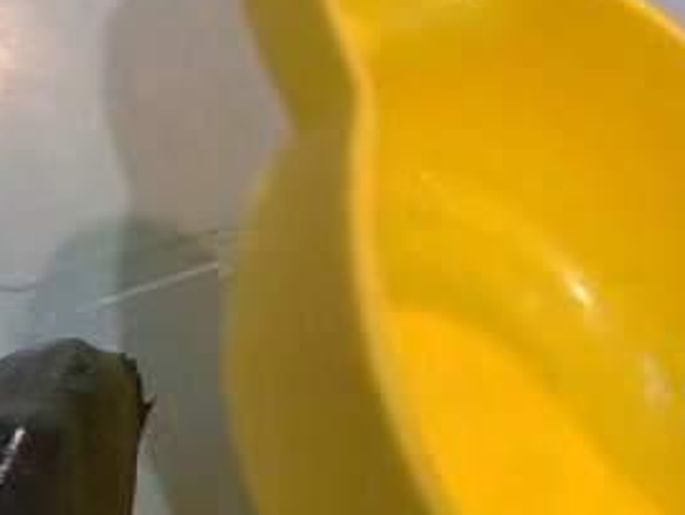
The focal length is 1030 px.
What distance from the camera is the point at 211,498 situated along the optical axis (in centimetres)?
14.1

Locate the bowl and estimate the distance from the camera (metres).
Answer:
(556,325), 0.198 metres

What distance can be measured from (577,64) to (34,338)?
10.2cm

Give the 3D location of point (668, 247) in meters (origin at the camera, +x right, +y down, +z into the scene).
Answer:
(0.062, -0.002, 0.195)

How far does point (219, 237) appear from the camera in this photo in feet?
0.535

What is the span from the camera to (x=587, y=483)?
0.191 metres

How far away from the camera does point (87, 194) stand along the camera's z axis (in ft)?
0.493

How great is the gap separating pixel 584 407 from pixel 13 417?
140 millimetres

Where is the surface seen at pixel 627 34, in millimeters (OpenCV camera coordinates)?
(49, -38, 177)

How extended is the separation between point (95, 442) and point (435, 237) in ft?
0.357

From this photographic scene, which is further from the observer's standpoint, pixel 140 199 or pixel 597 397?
pixel 597 397

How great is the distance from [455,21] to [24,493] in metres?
0.121

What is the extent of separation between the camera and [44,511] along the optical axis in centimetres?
7.2

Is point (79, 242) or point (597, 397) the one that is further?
point (597, 397)

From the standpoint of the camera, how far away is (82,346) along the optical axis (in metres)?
0.100

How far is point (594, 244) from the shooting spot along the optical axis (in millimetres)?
196

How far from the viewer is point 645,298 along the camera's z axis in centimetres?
19.8
